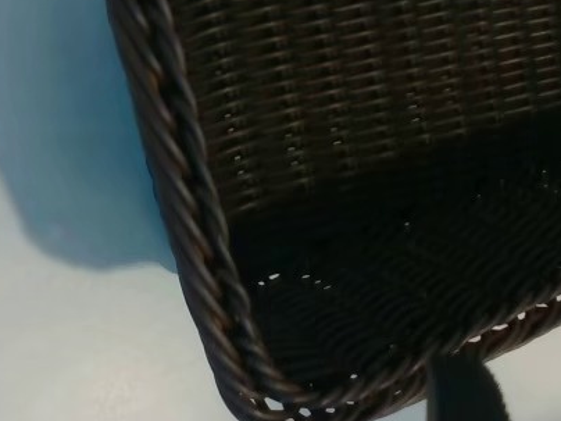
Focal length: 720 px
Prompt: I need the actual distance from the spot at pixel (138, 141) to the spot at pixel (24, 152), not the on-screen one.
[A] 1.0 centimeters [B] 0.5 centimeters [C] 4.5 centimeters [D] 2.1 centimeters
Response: C

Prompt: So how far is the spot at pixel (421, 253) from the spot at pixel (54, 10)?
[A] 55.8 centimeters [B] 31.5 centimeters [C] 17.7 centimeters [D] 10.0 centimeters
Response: C

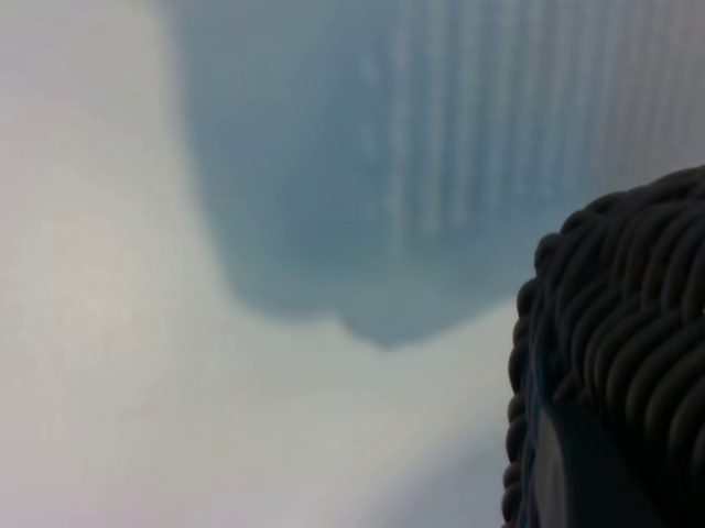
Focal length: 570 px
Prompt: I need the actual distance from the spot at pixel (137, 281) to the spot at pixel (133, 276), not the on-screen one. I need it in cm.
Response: 0.2 centimeters

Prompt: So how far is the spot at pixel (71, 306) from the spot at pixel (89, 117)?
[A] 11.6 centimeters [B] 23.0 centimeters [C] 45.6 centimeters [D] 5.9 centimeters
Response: D

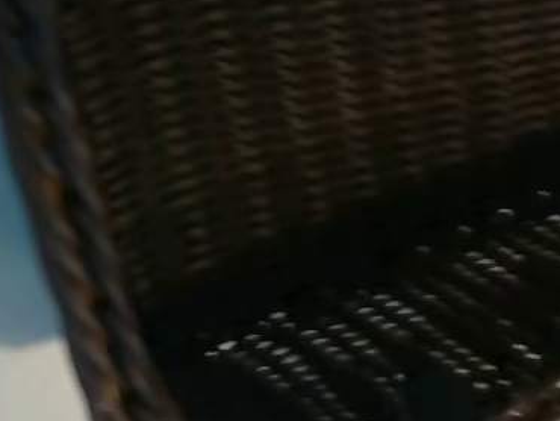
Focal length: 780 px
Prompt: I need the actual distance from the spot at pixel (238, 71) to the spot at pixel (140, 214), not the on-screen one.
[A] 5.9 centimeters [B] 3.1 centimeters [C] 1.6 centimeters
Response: A

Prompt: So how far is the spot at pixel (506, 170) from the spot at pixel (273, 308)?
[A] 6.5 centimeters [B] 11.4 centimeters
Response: B

